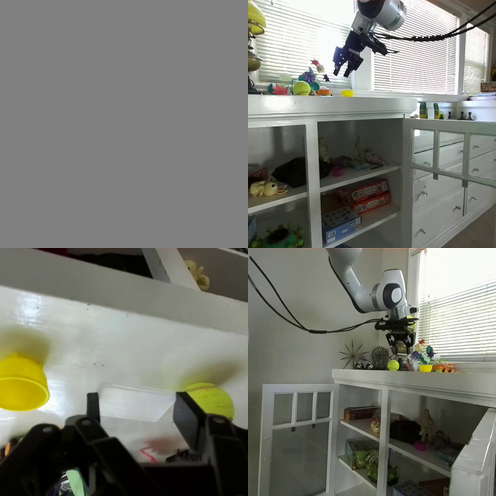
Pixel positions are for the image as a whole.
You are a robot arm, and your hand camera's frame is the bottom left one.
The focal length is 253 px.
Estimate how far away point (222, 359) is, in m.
0.270
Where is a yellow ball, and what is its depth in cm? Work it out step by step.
Position in the image: (209, 400)
Edges: (196, 383), (232, 419)
Size in pixels = sqrt((232 - 196)^2 + (419 - 383)^2) = 51 px
True size: about 5.4 cm
Distance from the camera = focal length * true size / size in pixels = 253 * 5.4 / 51 = 26.8 cm
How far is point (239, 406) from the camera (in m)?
0.368
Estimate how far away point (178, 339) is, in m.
0.240
